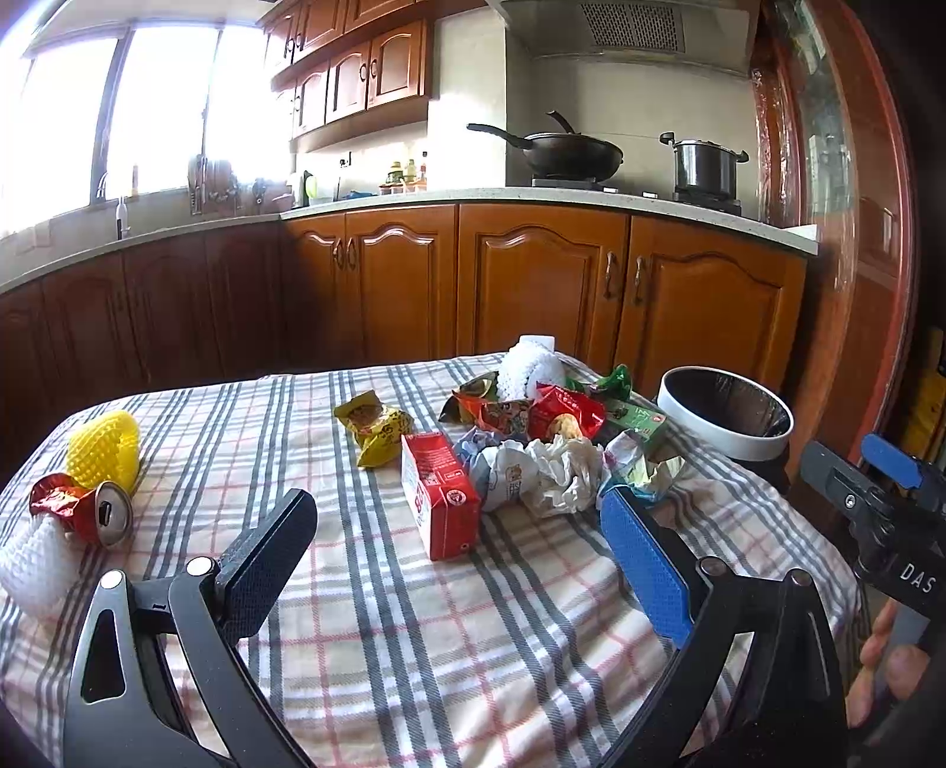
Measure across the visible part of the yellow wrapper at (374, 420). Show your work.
True span ≈ 6.6 cm
Opposite edges: (361, 393), (394, 461)
Span in the image = √((394 − 361)² + (461 − 393)²) = 76 px
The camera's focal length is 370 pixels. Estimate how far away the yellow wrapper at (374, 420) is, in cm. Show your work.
Distance = focal length × true span / span in the image = 370 × 6.6 / 76 = 32.1 cm
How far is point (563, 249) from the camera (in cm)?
80.1
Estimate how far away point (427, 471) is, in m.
0.23
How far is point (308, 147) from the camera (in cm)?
173.1
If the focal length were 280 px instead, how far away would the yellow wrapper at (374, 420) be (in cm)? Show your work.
Distance = focal length × true span / span in the image = 280 × 6.6 / 76 = 24.3 cm
